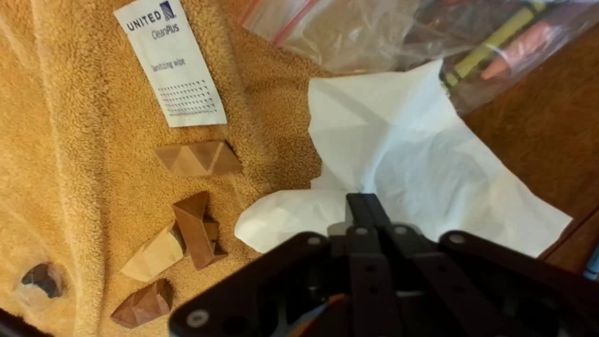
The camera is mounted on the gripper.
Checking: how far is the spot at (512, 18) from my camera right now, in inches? I'd say 7.0 in.
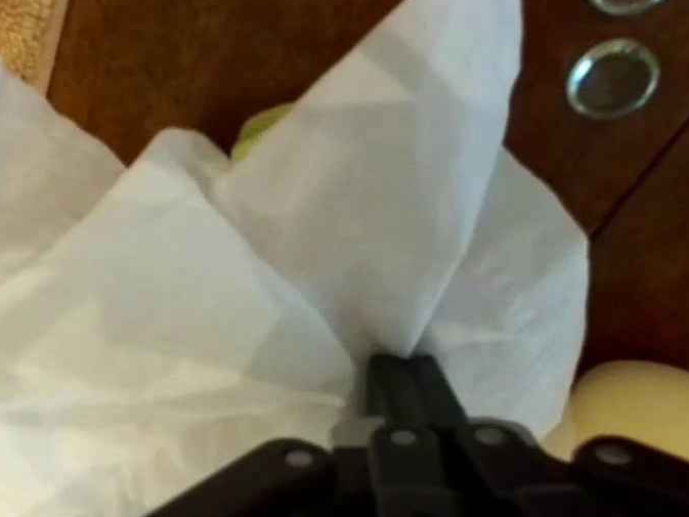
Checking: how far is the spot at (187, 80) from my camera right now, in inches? I'd say 7.8 in.
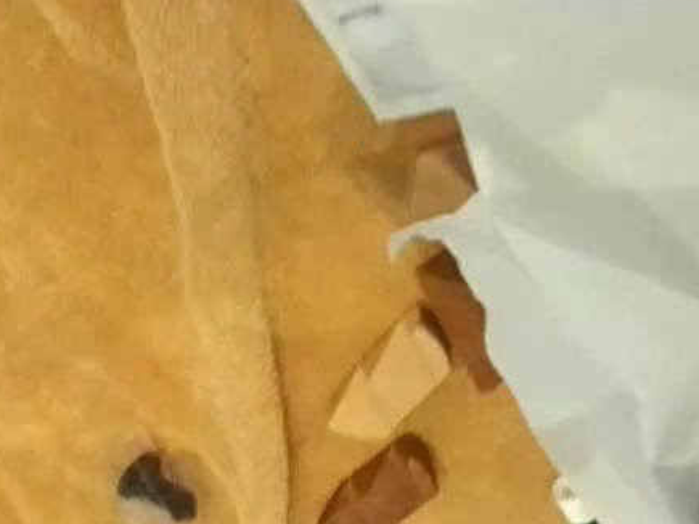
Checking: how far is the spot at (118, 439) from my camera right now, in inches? I'd say 22.9 in.
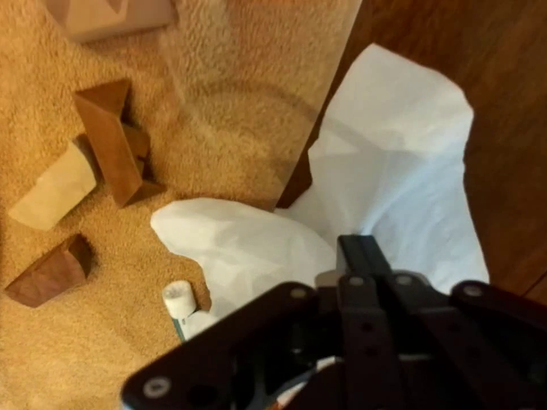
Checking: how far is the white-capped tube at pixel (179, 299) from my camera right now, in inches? I'd say 10.5 in.
